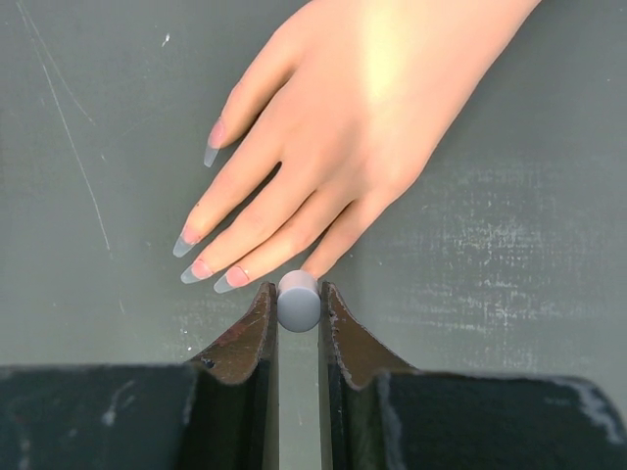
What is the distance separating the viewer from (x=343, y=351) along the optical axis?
8.5 cm

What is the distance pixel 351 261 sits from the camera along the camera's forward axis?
19.1cm

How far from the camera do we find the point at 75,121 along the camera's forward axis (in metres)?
0.209

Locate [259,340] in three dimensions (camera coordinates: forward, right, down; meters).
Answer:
(0.091, -0.013, 0.024)

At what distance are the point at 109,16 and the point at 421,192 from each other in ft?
0.603

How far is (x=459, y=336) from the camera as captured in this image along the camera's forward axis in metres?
0.185

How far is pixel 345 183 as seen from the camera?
6.34 inches

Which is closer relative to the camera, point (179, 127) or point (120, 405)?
point (120, 405)

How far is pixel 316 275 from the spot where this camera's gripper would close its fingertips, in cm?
3.6

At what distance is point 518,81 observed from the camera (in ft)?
0.545

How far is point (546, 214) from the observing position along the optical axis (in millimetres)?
171

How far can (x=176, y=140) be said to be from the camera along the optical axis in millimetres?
199

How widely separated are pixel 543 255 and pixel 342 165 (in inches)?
3.99

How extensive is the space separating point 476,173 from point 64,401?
177mm

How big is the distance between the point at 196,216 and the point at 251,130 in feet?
0.172

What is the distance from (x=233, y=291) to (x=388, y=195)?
9.7cm

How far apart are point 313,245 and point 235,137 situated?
64mm

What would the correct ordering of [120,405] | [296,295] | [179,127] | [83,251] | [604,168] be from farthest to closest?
[83,251] → [179,127] → [604,168] → [296,295] → [120,405]

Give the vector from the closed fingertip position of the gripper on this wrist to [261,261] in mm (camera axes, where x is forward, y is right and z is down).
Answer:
(37, -22, -9)

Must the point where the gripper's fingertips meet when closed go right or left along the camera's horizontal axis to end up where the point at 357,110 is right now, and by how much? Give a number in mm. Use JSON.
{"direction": "right", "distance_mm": 21}

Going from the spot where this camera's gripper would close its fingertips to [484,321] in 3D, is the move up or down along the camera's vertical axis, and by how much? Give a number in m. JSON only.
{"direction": "down", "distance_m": 0.020}

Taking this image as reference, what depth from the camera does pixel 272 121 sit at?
159 mm

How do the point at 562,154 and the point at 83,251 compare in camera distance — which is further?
the point at 83,251

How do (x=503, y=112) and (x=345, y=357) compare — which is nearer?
(x=345, y=357)

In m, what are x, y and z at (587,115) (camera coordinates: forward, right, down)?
(0.163, 0.118, -0.053)

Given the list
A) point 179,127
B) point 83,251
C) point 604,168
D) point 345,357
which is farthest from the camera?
point 83,251

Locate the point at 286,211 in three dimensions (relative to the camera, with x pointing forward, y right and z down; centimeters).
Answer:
(17.1, -1.2, -1.2)
